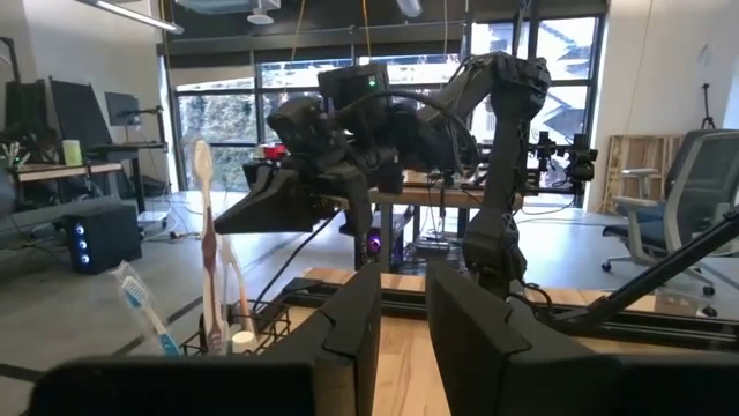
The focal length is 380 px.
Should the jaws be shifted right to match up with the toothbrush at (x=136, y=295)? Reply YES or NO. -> NO.
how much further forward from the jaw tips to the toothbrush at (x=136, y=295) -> About 18.9 centimetres, forward only.
